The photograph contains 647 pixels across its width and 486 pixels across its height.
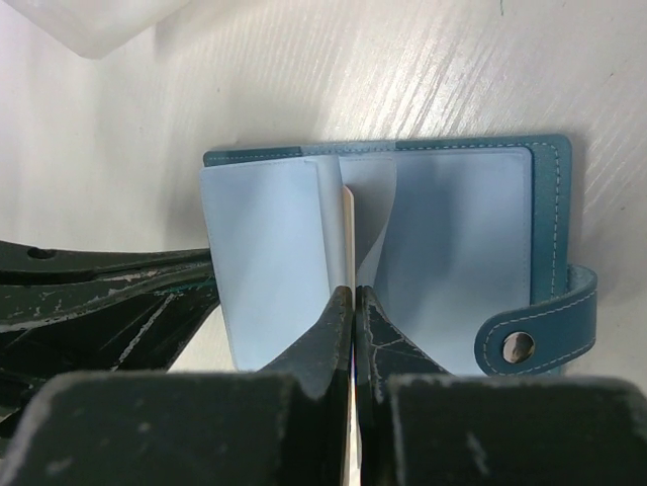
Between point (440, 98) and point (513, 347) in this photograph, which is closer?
point (513, 347)

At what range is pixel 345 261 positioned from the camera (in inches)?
6.69

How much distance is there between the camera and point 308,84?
0.577 ft

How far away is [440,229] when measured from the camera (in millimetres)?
156

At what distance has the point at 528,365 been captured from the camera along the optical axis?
118mm

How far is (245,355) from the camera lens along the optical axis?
0.700 feet

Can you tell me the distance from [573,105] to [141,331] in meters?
0.185

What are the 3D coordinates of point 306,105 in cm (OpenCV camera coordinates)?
(-0.6, -5.6, 17.9)

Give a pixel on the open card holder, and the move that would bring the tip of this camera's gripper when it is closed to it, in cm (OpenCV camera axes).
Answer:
[552,203], offset (6.3, -3.0, -1.5)

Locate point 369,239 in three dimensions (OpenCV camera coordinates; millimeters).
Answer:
(18, -1, 168)

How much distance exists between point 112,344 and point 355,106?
139 millimetres

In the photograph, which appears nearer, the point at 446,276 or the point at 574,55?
the point at 574,55

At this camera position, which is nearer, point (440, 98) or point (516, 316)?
point (516, 316)

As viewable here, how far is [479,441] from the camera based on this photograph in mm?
30

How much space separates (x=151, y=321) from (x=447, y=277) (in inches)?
4.97

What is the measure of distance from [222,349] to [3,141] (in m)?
0.217

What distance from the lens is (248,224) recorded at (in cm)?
18.9

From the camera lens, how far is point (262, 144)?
0.197 meters
